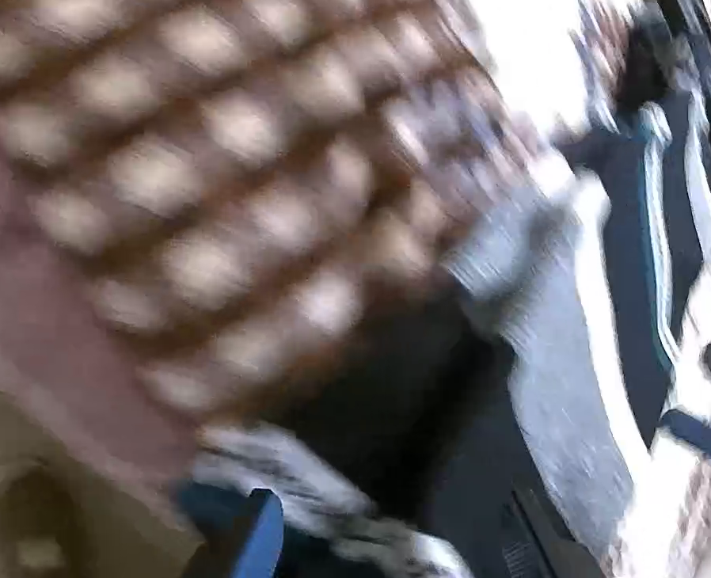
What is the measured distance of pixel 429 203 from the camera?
0.763 ft

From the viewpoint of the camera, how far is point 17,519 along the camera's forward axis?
46.3 cm

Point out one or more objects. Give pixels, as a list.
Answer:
- checked cover (195,132)
- garment (567,401)

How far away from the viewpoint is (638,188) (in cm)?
25.0

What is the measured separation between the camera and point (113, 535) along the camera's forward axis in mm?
556

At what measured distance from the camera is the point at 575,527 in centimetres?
19.9

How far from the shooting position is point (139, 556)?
57.4 centimetres

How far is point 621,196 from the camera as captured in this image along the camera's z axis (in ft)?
0.820

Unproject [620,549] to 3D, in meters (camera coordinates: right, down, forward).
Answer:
(0.311, 0.296, 0.439)

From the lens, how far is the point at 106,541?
548mm
